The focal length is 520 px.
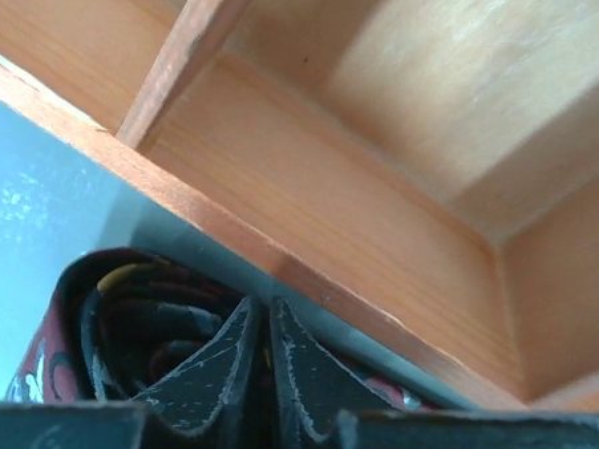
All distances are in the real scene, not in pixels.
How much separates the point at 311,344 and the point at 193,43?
6.4 cm

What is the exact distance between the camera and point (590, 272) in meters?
0.100

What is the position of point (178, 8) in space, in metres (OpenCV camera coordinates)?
(-0.025, -0.045, 0.107)

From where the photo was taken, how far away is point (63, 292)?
0.438ft

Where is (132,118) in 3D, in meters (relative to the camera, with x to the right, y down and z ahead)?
(-0.023, -0.015, 0.071)

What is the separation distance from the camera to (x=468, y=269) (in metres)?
0.112

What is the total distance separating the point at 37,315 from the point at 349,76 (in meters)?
0.148

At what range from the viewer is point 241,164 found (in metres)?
0.088

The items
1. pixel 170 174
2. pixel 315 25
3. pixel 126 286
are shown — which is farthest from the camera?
pixel 126 286

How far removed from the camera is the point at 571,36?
0.323 feet

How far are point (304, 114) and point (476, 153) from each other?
0.126 feet

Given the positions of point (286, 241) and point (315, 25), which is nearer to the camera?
point (286, 241)

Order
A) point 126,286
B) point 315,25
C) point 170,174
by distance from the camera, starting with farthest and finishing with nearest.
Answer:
1. point 126,286
2. point 315,25
3. point 170,174

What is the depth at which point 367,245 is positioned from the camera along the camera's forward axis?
95 mm

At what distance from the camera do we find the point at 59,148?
13.9 cm

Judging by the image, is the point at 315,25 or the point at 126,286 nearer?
the point at 315,25

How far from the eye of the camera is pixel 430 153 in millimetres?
117

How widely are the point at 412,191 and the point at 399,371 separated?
74 mm

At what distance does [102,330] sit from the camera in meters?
0.130

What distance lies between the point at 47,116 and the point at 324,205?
48 millimetres

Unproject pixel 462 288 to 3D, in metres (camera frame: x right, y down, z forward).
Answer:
(0.033, 0.013, 0.106)

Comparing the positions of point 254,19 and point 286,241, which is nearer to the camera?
point 286,241

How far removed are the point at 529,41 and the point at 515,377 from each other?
0.063m
